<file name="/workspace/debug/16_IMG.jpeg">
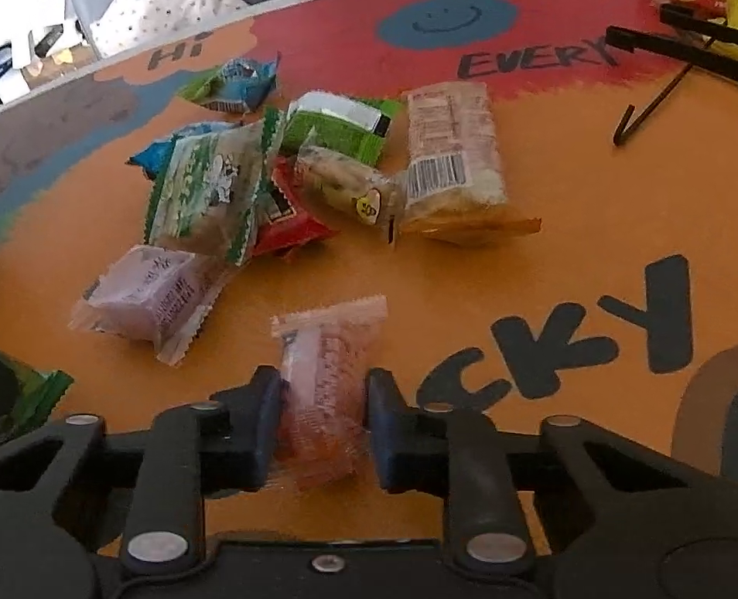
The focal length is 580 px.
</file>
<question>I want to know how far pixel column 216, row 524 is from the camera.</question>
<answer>168 mm</answer>
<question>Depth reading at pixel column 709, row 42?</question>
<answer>267 mm</answer>
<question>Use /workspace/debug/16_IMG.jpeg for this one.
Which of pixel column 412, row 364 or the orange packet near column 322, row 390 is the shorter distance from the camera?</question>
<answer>the orange packet near column 322, row 390</answer>
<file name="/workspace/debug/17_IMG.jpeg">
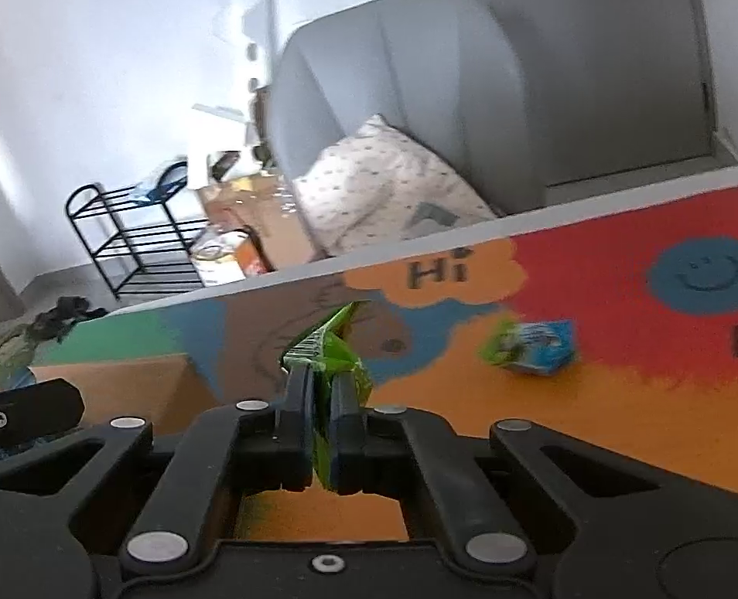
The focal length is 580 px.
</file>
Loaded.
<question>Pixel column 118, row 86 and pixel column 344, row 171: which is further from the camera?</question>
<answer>pixel column 118, row 86</answer>
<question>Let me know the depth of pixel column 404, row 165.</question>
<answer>976 mm</answer>
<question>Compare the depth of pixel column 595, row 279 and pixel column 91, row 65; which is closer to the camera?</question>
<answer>pixel column 595, row 279</answer>
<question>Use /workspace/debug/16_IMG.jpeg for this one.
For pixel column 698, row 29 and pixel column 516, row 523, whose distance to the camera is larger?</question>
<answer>pixel column 698, row 29</answer>
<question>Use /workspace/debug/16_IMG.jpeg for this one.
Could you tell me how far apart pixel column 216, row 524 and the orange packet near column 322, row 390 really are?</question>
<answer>70 mm</answer>
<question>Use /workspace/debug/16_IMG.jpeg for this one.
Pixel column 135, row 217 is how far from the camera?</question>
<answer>283 mm</answer>
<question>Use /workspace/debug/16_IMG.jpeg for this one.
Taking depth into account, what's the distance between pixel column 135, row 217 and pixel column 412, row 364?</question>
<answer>176 mm</answer>
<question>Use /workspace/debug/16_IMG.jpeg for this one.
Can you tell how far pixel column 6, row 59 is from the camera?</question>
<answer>1572 mm</answer>
